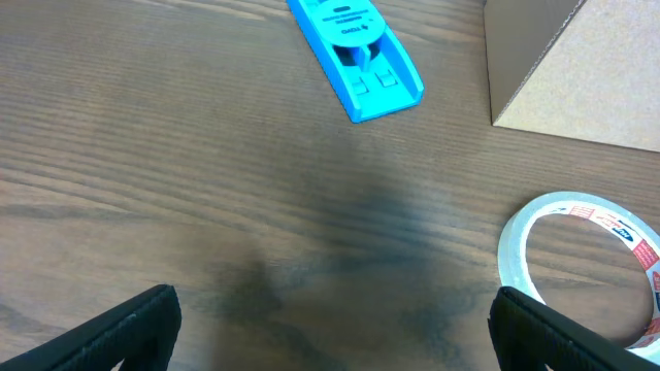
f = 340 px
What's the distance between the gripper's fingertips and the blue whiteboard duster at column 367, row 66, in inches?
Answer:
7.3
